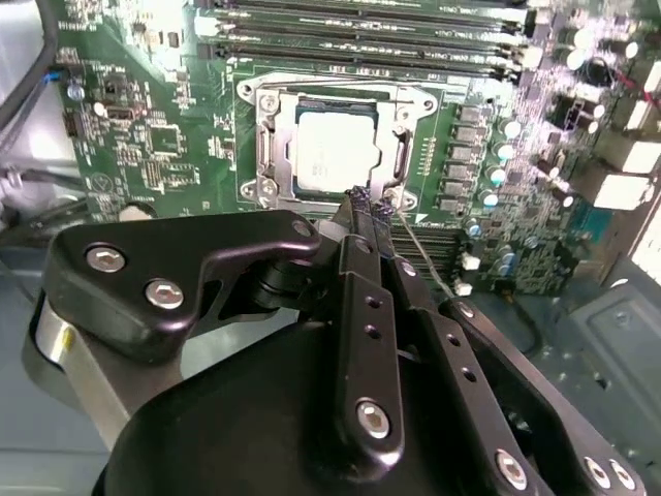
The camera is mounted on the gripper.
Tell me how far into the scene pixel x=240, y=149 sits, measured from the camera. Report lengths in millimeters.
Roughly 225 millimeters.

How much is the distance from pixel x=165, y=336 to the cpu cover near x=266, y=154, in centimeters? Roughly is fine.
Roughly 17 centimeters.

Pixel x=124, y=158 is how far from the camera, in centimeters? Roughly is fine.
Roughly 23 centimeters.

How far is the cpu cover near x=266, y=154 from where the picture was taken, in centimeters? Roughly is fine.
Roughly 22 centimeters.

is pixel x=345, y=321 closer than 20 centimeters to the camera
Yes.

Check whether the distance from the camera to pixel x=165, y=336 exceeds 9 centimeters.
No.

